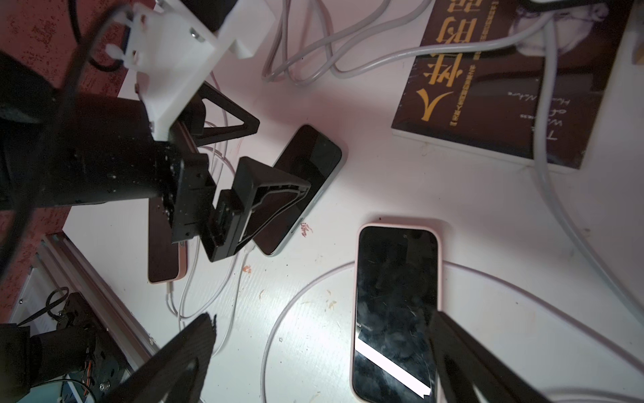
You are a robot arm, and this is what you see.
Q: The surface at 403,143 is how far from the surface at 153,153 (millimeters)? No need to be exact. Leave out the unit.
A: 215
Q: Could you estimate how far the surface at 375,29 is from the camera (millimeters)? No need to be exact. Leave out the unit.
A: 269
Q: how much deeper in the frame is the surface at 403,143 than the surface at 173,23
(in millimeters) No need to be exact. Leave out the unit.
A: 124
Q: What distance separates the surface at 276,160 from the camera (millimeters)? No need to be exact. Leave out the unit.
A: 297
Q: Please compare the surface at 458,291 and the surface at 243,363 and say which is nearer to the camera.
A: surface at 458,291
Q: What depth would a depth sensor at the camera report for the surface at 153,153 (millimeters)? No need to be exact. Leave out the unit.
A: 130
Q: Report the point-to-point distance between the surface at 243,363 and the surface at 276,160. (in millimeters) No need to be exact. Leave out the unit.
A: 232
